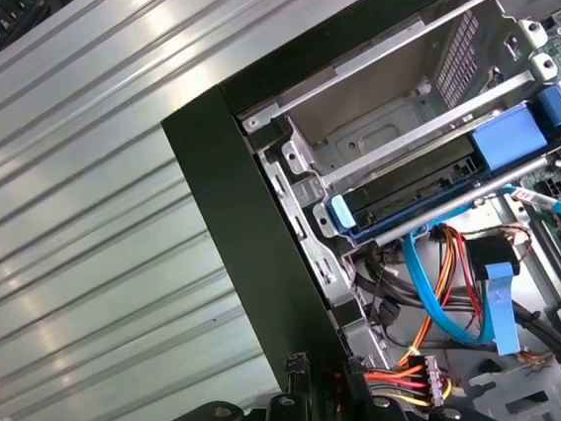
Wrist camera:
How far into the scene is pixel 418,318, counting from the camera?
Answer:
0.321 meters
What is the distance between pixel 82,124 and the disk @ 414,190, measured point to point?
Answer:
0.366 meters
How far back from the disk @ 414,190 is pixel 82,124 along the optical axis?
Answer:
0.230 meters
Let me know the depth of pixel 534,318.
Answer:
0.251 meters
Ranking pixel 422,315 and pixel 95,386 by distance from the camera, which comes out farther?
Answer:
pixel 95,386
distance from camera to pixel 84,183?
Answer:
0.413 meters
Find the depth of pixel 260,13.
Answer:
0.379 meters
